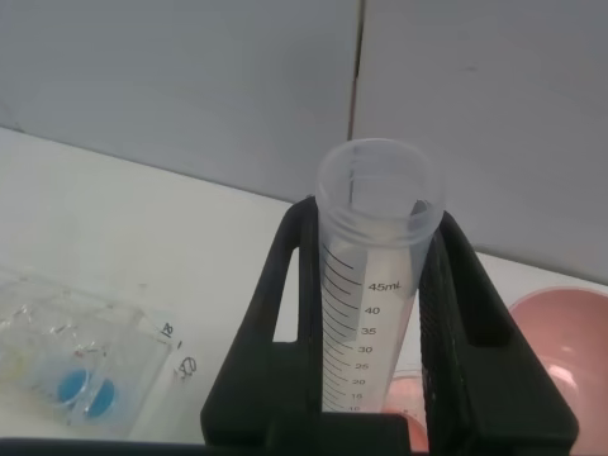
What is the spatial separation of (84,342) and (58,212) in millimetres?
162

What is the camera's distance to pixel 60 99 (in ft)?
1.45

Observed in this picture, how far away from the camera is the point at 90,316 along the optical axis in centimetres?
37.5

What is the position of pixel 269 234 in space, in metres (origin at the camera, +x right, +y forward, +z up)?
(-0.035, 0.424, -0.007)

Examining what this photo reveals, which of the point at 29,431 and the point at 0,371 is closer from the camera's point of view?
the point at 29,431

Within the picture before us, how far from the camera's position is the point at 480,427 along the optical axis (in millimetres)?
61

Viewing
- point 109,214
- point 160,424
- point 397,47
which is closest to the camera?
point 397,47

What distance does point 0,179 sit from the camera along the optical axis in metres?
0.48

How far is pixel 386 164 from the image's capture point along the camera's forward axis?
120mm

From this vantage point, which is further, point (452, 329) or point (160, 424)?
point (160, 424)

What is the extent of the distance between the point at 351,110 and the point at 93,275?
28.6 centimetres

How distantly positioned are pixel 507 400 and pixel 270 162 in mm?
363

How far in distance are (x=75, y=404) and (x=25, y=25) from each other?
319mm

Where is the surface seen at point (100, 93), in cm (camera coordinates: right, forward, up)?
(-19.6, 41.3, 13.1)

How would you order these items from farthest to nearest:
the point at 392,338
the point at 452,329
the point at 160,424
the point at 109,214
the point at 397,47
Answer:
the point at 109,214
the point at 160,424
the point at 397,47
the point at 392,338
the point at 452,329

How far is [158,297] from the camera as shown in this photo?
38.9 centimetres

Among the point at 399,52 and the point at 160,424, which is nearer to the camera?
the point at 399,52

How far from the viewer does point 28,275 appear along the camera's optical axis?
0.40 metres

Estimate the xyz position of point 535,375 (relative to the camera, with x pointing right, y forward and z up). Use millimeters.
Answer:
(41, 70, -26)

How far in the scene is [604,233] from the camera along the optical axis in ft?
1.10

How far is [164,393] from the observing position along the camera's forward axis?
33.9cm

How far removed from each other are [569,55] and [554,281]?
0.755 ft

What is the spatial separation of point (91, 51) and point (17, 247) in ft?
0.68
